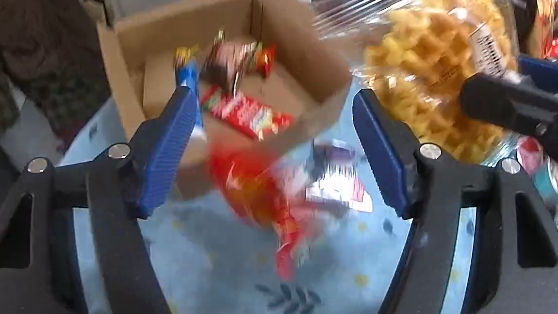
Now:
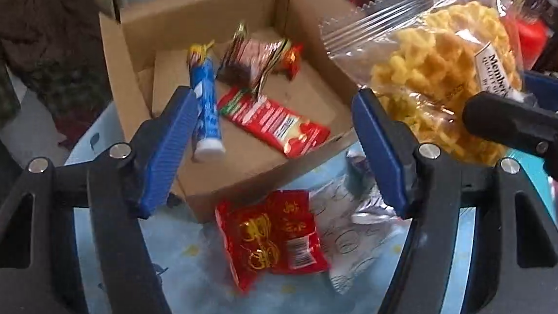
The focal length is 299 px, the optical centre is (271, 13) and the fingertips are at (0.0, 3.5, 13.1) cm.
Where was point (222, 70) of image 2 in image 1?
[204, 71]
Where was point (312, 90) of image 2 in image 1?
[283, 86]
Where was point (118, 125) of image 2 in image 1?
[118, 124]
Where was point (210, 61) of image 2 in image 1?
[193, 63]
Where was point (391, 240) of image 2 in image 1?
[355, 220]
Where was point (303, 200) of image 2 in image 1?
[270, 181]
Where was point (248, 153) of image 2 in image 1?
[226, 142]
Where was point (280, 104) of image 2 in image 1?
[254, 99]
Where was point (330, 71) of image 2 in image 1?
[298, 69]
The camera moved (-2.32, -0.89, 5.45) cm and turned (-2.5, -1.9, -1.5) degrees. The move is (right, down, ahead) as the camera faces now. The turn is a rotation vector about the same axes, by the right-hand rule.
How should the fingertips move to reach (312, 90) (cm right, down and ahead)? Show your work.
In image 1: (283, 86)
Lens distortion: small
Corrected for the turn = (283, 86) rotated by (2.5, 1.9, 1.5) degrees = (291, 73)
Parallax in x = 291 - 312 = -21 px
Pixels from centre = 291 - 271 = 20 px
Depth = (focal length · move right - pixels from centre · move ahead) / parallax = (299 · (-2.32) - 20 · 5.45) / (-21) = (-693.68 - 109) / (-21) = -802.68 / (-21) = 38.2 cm
Right of the camera ≈ 5.3 cm
Down from the camera ≈ 10.1 cm
Offset = (right, down, depth) - fingertips = (5.3, 10.1, 38.2) - (0.0, 3.5, 13.1) = (5.3, 6.6, 25.1) cm
Would closing now pinch that exact spot? no
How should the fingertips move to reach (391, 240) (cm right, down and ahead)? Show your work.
In image 1: (355, 220)
Lens distortion: too large to triangulate
Depth by eye ≈ 20.8 cm
Right of the camera ≈ 11.5 cm
Down from the camera ≈ 21.9 cm
Offset = (right, down, depth) - fingertips = (11.5, 21.9, 20.8) - (0.0, 3.5, 13.1) = (11.5, 18.4, 7.7) cm
Would closing now pinch that exact spot? no
